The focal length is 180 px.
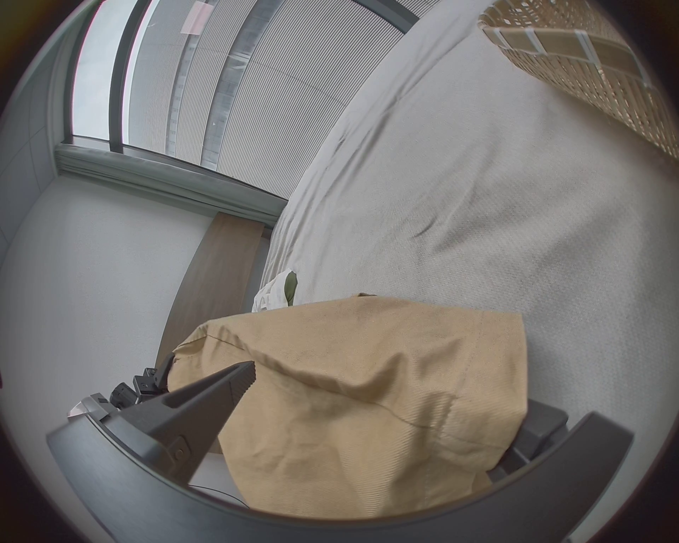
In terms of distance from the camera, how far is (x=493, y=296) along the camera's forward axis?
0.332 feet

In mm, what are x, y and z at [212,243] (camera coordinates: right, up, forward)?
(-861, 199, 1090)

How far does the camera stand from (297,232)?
2.053 feet

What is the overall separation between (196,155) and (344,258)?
4.779 feet

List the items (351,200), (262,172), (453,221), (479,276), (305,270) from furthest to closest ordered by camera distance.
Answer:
(262,172) → (305,270) → (351,200) → (453,221) → (479,276)

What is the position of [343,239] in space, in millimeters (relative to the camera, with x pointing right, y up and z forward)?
(7, 57, 319)

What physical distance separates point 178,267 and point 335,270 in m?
1.201

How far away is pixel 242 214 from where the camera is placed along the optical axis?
1.266m

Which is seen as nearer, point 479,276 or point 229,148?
point 479,276

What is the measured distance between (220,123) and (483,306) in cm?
145.1

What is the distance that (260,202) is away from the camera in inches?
47.69

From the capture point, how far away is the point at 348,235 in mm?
305

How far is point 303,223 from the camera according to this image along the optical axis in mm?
590

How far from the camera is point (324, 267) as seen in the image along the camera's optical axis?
35.9 cm

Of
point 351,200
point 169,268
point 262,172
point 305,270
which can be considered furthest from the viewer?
point 262,172

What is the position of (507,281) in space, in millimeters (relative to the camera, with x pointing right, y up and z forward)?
(110, -6, 95)

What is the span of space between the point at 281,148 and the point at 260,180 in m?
0.292

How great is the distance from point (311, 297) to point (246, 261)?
0.972 m

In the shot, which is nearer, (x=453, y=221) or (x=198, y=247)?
(x=453, y=221)

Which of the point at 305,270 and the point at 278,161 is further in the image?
the point at 278,161

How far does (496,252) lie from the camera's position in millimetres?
104

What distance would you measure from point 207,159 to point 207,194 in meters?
0.262

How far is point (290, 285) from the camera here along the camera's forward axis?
50.3 centimetres
